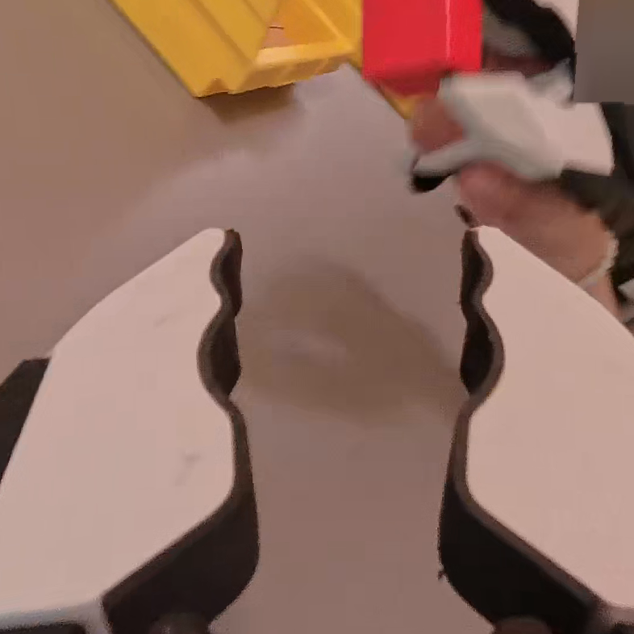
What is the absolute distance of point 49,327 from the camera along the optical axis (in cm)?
27.4

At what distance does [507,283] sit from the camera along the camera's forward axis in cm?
10.5

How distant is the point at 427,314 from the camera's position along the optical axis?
51.5cm

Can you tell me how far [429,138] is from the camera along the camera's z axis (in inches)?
11.05

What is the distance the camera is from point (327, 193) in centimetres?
51.0

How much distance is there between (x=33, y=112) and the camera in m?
0.337

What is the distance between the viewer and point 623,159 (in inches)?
9.84
